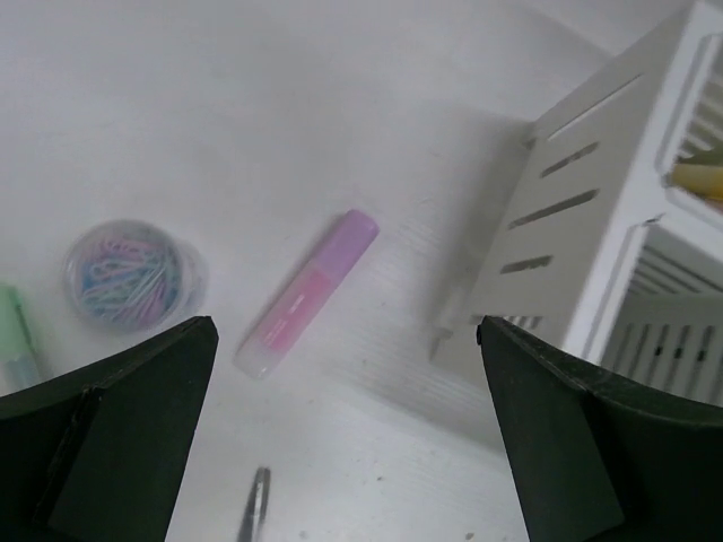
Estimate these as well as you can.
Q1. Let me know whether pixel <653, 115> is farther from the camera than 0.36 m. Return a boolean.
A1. False

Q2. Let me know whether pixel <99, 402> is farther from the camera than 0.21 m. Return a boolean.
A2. False

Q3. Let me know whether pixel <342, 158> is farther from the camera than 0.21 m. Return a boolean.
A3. True

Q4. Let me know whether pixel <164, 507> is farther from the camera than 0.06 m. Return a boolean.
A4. True

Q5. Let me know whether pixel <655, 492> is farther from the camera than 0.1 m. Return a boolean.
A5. False

